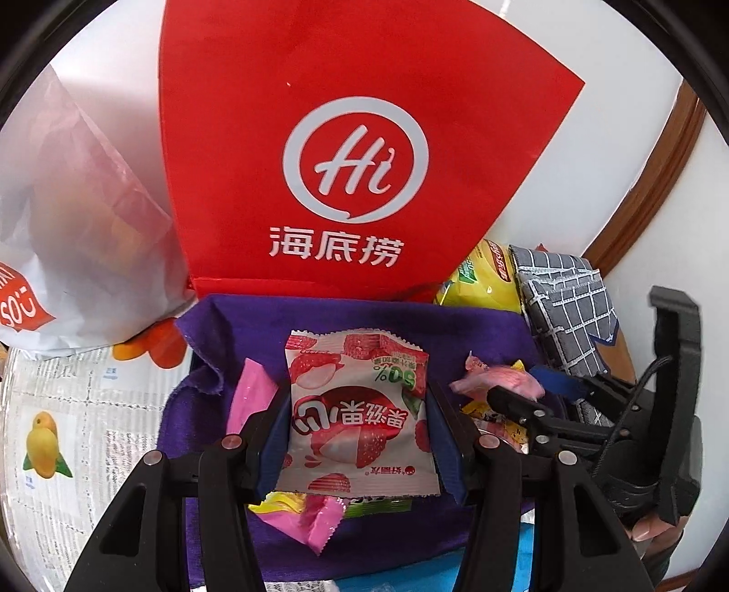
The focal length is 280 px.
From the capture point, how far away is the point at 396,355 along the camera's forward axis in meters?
0.11

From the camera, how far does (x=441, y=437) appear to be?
3.40 inches

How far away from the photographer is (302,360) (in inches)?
4.49

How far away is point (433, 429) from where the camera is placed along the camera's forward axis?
95mm

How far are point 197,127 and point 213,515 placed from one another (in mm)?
159

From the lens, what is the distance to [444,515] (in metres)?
0.17

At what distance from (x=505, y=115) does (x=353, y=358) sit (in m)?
0.16

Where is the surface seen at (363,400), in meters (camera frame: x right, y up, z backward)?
(0.002, -0.031, -0.102)

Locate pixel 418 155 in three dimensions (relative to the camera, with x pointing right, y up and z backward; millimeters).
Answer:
(34, 92, -139)

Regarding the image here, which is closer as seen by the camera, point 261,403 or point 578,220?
point 261,403

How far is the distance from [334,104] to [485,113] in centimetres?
8.3

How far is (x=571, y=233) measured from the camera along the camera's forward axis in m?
0.40

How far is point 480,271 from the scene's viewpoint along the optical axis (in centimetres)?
29.6

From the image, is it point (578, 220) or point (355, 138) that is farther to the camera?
point (578, 220)

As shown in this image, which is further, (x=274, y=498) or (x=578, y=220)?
(x=578, y=220)

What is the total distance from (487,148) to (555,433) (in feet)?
0.56

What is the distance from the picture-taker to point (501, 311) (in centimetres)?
28.5

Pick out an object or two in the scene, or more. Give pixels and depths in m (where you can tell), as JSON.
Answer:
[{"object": "red paper bag", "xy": [356, 150], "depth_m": 0.133}, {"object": "purple cloth", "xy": [364, 313], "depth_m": 0.243}, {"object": "white plastic bag", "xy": [73, 227]}]
